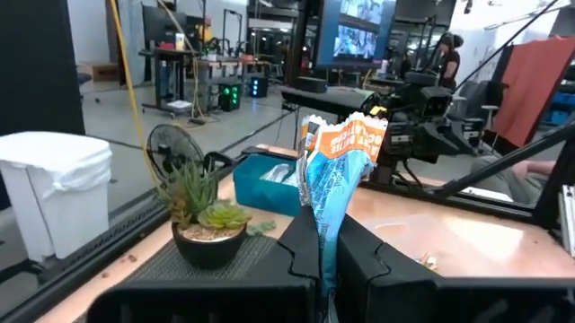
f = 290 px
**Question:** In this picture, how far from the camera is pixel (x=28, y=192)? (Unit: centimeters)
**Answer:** Estimated at 126.3 cm.

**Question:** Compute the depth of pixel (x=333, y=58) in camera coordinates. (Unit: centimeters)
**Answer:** It's 121.3 cm away.

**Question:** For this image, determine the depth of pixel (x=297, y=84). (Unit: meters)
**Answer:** About 1.297 m.

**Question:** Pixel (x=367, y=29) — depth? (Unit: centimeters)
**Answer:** It's roughly 135.3 cm from the lens.

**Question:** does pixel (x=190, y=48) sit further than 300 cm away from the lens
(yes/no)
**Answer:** yes

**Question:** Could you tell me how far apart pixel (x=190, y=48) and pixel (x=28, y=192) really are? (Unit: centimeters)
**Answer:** 302.5 cm

